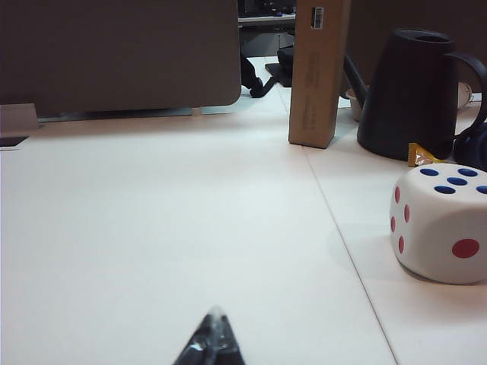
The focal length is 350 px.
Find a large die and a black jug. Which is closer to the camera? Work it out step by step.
Large die: at (445, 220), depth ~ 27.9 cm
Black jug: at (407, 91), depth ~ 51.0 cm
Comparison: 27.9 < 51.0
Answer: large die
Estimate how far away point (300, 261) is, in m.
0.340
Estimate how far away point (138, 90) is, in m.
0.735
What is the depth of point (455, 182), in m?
0.302
